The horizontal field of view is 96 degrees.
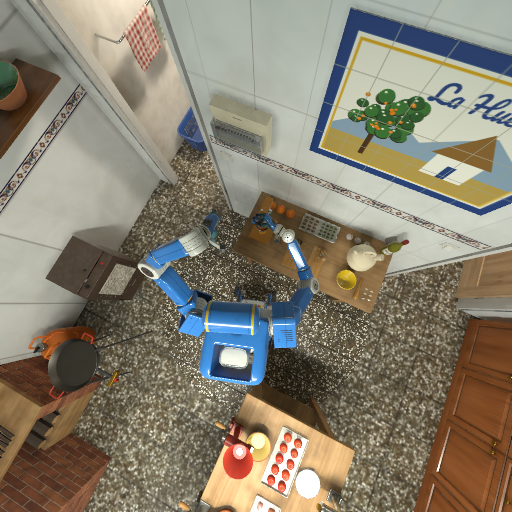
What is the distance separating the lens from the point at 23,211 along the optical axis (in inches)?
65.07

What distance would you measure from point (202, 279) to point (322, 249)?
1.46 meters

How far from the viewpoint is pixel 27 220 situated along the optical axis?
66.99 inches

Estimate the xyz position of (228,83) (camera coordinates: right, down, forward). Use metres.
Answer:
(-0.128, -0.802, 1.060)

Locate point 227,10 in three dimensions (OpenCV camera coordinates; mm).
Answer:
(-97, -840, 780)

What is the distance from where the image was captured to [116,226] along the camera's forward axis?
255.5 cm

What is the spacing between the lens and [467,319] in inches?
96.14

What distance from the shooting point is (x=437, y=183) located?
3.444 ft

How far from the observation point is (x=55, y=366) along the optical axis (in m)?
1.78

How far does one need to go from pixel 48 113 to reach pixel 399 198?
91.06 inches

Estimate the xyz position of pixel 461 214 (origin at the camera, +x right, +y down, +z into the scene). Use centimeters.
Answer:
(105.5, -21.3, 117.1)

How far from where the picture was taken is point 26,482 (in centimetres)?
178.5

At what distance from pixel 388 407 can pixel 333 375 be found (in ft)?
1.98

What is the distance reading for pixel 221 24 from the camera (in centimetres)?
83.1

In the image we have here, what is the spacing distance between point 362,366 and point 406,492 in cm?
114.4

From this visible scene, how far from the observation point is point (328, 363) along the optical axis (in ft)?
7.89

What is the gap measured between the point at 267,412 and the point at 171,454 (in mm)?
1486

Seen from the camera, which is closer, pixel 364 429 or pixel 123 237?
pixel 364 429

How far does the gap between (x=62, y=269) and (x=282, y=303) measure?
1.98 meters

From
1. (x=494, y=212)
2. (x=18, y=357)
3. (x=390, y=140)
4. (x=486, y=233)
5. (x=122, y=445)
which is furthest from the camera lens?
(x=122, y=445)

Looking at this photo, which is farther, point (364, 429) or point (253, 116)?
point (364, 429)

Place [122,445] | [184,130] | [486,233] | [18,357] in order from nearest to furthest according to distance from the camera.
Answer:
[486,233], [18,357], [122,445], [184,130]
